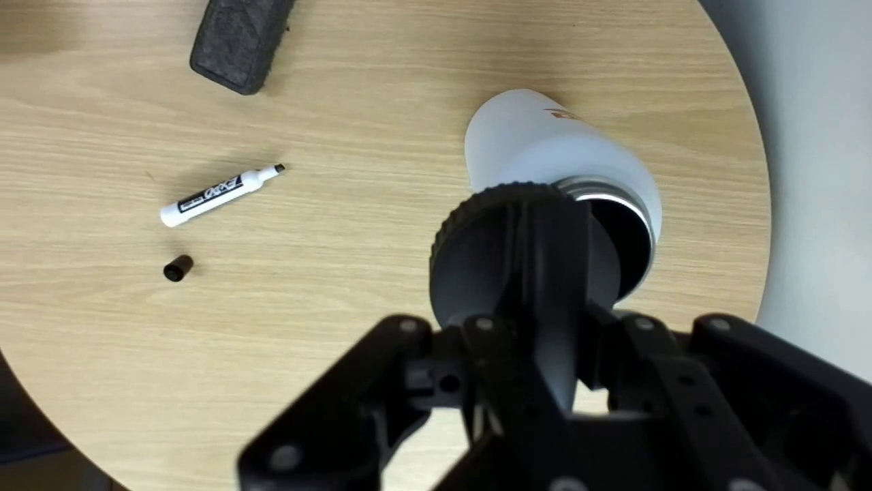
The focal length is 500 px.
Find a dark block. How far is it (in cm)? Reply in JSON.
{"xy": [242, 44], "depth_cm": 37.4}
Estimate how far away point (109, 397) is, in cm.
53.9
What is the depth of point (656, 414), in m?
0.092
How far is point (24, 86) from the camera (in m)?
0.412
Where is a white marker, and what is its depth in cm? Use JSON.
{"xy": [217, 197], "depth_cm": 43.2}
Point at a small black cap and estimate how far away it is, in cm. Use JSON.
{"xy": [179, 268], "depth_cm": 45.2}
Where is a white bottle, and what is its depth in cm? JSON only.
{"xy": [558, 147], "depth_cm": 22.7}
